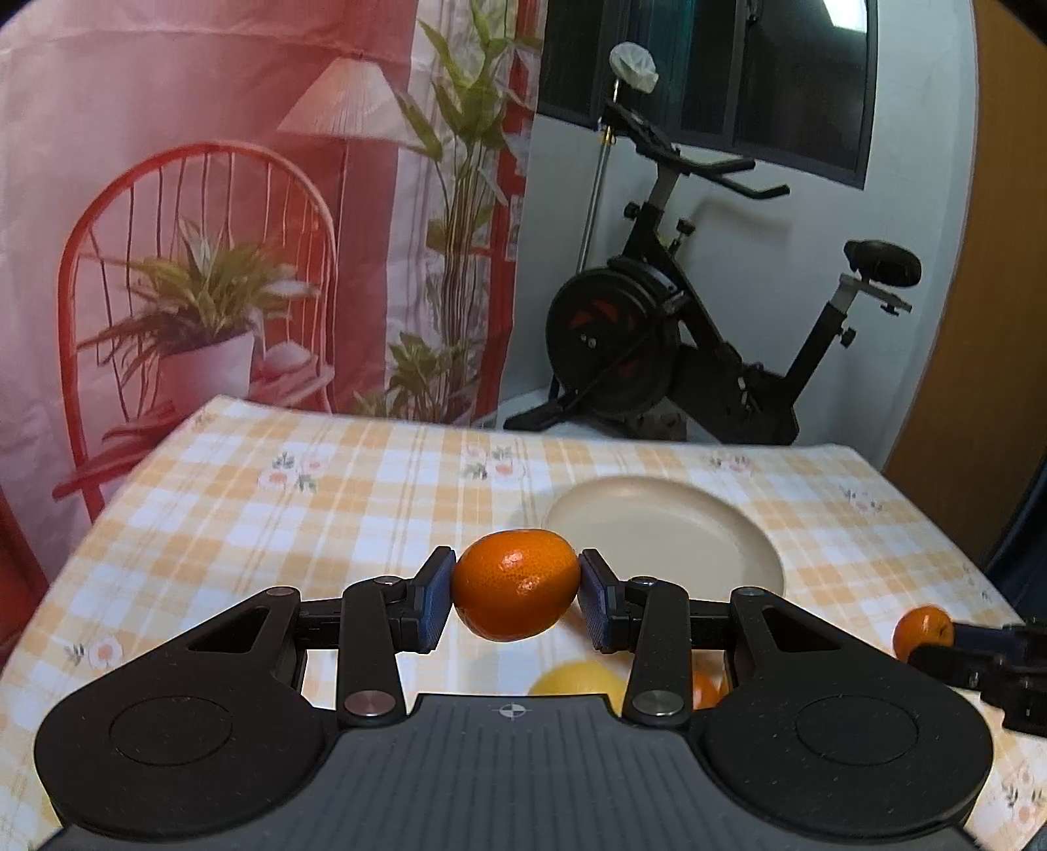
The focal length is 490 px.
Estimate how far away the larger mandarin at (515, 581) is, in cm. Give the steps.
True span: about 3.2 cm
Endpoints: (515, 529), (515, 640)
Span in pixels = 640 - 529 = 111 px
Distance = focal length * true span / span in pixels = 490 * 3.2 / 111 = 14.1 cm
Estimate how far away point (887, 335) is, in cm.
107.6
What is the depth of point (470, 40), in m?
0.63
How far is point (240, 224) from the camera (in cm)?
48.1
